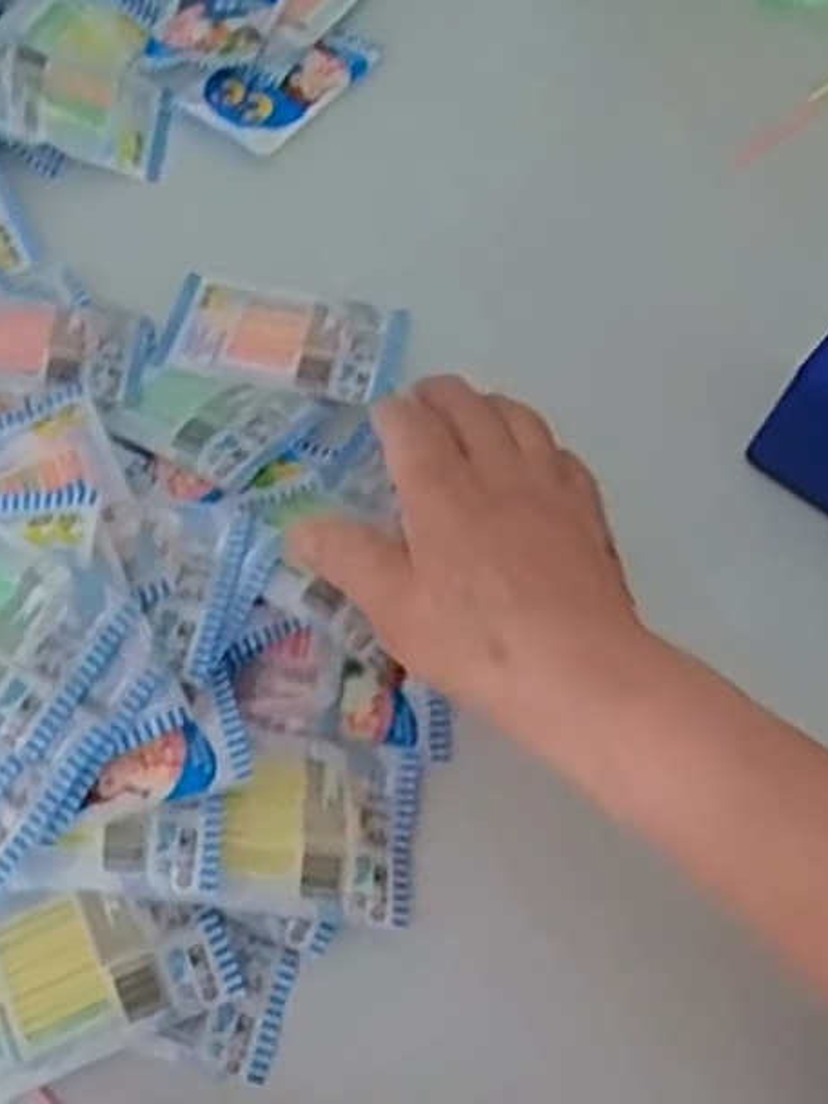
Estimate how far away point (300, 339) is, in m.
0.521
